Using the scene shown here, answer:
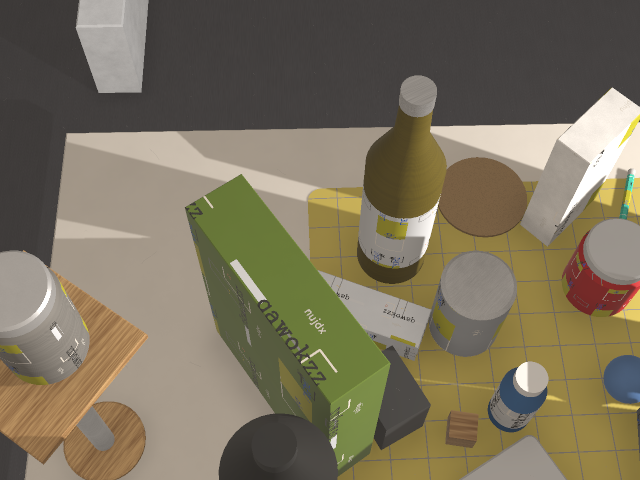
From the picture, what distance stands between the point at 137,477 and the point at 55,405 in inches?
10.56

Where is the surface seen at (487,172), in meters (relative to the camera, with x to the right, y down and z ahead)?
(0.195, -0.079, 1.050)

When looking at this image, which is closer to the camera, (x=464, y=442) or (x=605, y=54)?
(x=464, y=442)

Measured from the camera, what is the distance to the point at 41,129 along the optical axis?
218.4 cm

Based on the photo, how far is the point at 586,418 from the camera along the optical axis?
0.922m

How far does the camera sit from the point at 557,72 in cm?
227.3

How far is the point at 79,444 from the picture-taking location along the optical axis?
2.949 feet

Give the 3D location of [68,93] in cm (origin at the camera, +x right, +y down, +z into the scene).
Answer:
(-62.3, -36.3, 223.3)

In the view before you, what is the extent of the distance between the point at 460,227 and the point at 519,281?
0.292 ft

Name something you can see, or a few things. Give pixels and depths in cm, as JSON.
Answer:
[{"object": "pencil", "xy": [627, 193], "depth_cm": 103.4}, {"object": "box", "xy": [580, 165], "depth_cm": 86.8}]

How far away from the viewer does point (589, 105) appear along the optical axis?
7.306ft

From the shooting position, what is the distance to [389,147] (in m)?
0.801

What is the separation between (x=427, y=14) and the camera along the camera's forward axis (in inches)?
92.74

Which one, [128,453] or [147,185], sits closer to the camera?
[128,453]

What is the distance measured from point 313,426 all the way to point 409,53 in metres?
1.750

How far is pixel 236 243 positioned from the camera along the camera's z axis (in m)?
0.706

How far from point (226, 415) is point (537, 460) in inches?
12.37

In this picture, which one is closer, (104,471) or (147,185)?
(104,471)
